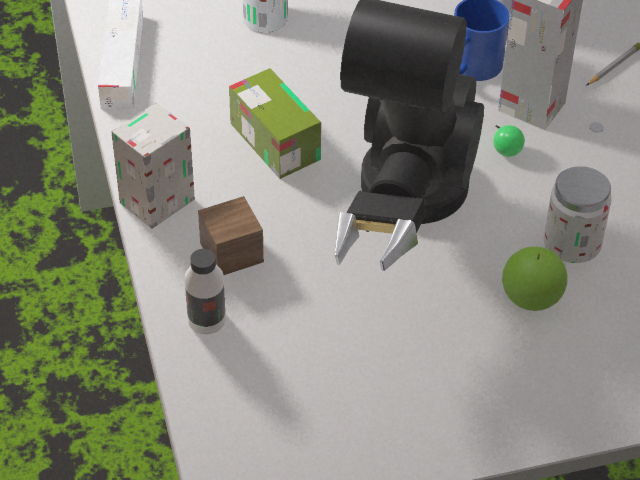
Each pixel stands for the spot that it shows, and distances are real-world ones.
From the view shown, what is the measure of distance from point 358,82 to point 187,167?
359 millimetres

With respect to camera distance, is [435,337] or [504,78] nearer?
[435,337]

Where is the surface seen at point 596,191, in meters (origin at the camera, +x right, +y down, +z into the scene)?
(0.344, -0.060, 2.052)

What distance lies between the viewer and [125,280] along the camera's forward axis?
2998 mm

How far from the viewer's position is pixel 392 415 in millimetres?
1960

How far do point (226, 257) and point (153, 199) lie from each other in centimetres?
12.7

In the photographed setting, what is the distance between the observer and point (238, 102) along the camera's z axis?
2.223 meters

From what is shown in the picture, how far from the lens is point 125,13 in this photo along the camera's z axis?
2.366 metres

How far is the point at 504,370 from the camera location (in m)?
2.006

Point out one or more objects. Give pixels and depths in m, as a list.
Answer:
- box (275, 123): 2.180 m
- cube (232, 235): 2.062 m

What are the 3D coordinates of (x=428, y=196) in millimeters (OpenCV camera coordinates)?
(141, -57, 2148)

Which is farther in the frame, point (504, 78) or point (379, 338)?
point (504, 78)

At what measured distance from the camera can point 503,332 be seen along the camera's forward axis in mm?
2045

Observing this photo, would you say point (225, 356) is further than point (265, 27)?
No

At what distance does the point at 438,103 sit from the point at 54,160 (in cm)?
149.9

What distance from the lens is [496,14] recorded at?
233.6 centimetres

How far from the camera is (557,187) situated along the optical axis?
2057 millimetres

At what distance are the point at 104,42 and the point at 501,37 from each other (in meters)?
0.557
